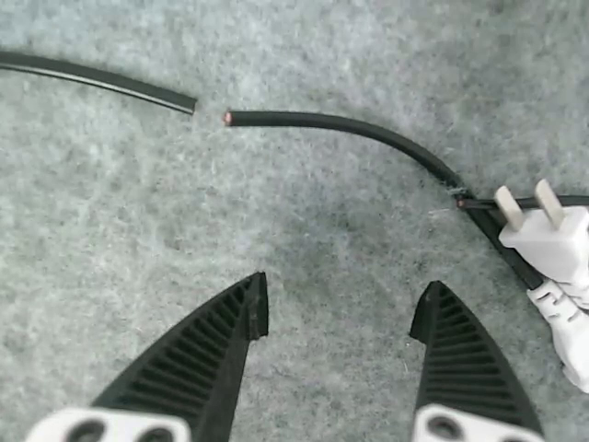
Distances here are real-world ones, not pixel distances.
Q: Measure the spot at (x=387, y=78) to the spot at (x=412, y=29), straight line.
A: 1.7 centimeters
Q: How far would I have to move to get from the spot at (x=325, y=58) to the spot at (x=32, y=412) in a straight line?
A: 15.4 centimeters
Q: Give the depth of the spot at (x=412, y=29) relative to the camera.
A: 13.6 centimeters
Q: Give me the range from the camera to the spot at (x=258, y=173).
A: 13.7 centimeters
